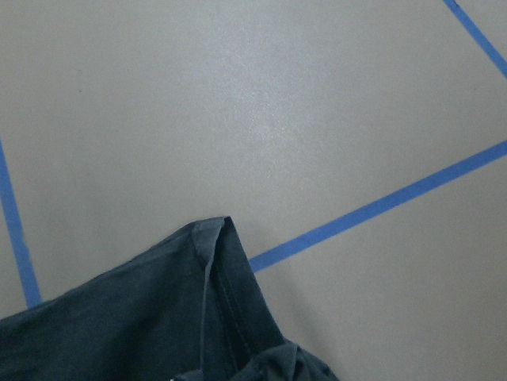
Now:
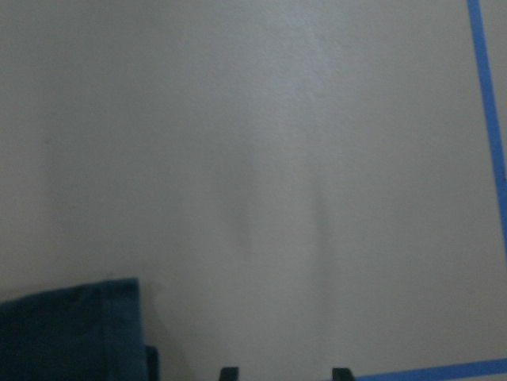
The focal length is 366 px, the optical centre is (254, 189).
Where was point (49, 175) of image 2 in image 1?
[99, 117]
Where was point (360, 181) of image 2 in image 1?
[355, 41]
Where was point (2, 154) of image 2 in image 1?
[55, 115]
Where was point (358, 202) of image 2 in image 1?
[360, 56]
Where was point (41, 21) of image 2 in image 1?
[60, 18]
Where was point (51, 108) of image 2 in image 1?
[85, 71]
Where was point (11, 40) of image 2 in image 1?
[39, 36]
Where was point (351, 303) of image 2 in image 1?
[391, 129]
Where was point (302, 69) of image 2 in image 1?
out of view
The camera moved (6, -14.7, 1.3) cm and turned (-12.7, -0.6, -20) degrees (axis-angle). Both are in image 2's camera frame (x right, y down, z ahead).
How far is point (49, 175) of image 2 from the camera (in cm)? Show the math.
Same point in image 1: (99, 117)
Lens distortion: small
Corrected for the turn = (99, 117) rotated by (12.7, 0.6, 20) degrees = (141, -25)
Shift in y = -25 − 175 = -200 px
Pixels from centre = -25 − 189 = -214 px
Depth = (focal length × move down − pixels from centre × move ahead) ÷ shift = (366 × (-14.7) − (-214) × 1.3) ÷ (-200) = (-5380.2 − (-278.2)) ÷ (-200) = -5102 ÷ (-200) = 25.5 cm
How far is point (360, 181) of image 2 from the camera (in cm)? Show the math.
Same point in image 1: (355, 41)
Lens distortion: small
Corrected for the turn = (355, 41) rotated by (12.7, 0.6, 20) degrees = (436, -11)
Shift in y = -11 − 181 = -192 px
Pixels from centre = -11 − 189 = -200 px
Depth = (focal length × move down − pixels from centre × move ahead) ÷ shift = (366 × (-14.7) − (-200) × 1.3) ÷ (-192) = (-5380.2 − (-260)) ÷ (-192) = -5120.2 ÷ (-192) = 26.7 cm
